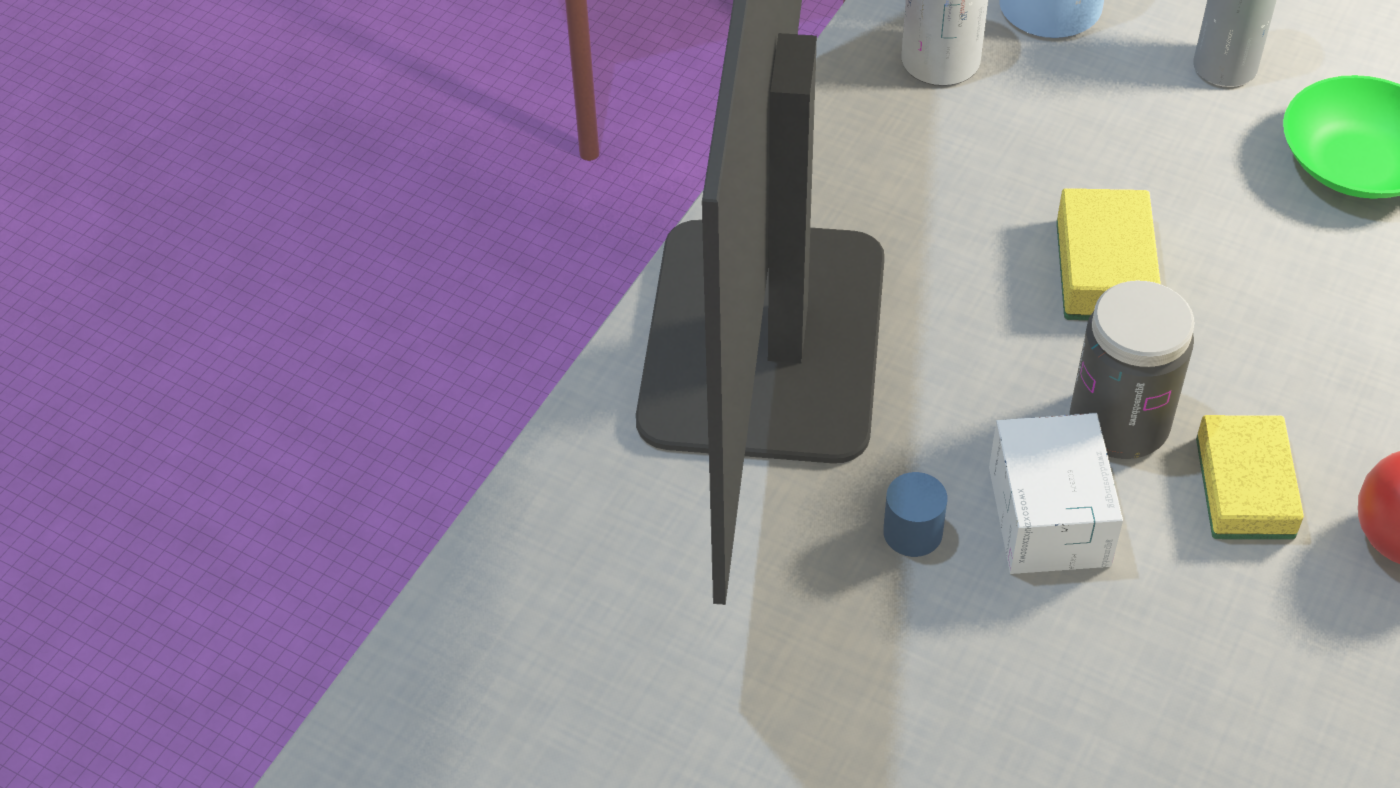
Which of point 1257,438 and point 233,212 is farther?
point 233,212

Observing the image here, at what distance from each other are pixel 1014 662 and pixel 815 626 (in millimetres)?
134

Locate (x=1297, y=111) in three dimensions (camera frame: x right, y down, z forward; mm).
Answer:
(477, -225, 1617)

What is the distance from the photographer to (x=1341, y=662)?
1337 millimetres

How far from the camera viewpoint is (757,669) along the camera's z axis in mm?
1343

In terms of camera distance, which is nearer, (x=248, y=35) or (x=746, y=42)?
(x=746, y=42)

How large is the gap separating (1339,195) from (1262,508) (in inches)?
13.38

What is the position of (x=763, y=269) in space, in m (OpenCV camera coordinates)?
(0.043, -0.085, 1.377)

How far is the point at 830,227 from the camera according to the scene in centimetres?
158.5

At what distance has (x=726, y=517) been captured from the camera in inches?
47.45

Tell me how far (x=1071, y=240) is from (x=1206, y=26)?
0.836ft

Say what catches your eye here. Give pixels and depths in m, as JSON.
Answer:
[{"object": "sponge", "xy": [1103, 244], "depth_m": 1.518}, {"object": "monitor", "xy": [805, 311], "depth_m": 1.485}]

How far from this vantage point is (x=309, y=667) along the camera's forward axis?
231.2cm

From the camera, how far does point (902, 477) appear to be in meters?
1.384

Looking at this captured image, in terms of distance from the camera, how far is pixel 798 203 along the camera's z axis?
1.356 metres

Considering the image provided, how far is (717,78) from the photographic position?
2.896 m

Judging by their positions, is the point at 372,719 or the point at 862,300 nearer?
the point at 372,719

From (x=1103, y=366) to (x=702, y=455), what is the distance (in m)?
0.290
